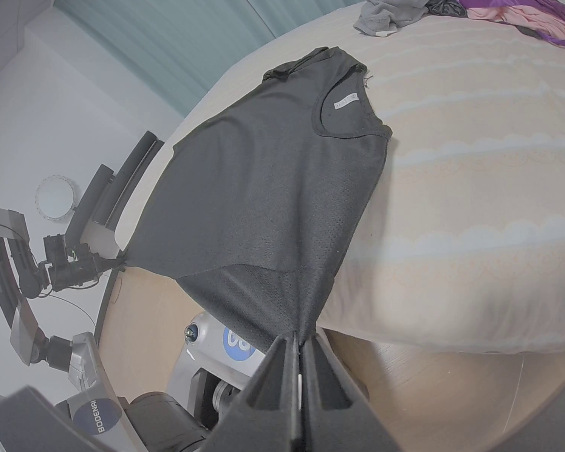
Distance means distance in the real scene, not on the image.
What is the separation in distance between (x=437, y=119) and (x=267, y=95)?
0.299 metres

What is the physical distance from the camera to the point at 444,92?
0.141 meters

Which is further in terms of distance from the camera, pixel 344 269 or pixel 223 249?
pixel 223 249

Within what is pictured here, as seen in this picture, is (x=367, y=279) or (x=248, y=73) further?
(x=248, y=73)

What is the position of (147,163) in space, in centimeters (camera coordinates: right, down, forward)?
(-156.5, -73.3, 197.5)

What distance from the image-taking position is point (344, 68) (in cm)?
23.9

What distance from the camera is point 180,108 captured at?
2.148 meters

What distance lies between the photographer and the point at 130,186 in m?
1.839

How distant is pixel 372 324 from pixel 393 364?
419 mm

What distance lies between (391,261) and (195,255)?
0.701 ft

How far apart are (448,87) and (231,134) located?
1.032ft

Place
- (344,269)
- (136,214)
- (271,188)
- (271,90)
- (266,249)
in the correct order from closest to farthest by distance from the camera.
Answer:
(344,269), (266,249), (271,188), (271,90), (136,214)

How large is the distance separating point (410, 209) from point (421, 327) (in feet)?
0.261

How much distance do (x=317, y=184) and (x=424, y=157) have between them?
0.092 meters

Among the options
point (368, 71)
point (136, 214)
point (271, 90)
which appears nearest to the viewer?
point (368, 71)

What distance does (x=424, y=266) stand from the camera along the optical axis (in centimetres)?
10.1

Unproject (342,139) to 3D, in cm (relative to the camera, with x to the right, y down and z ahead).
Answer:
(5.5, -8.0, 16.8)

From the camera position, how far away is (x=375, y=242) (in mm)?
126

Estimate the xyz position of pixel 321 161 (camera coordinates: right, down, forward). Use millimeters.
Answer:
(34, -58, 168)

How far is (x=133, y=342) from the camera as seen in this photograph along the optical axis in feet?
3.628

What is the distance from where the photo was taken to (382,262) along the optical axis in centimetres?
11.9

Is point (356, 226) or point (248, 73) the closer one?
point (356, 226)

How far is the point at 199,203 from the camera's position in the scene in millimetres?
274
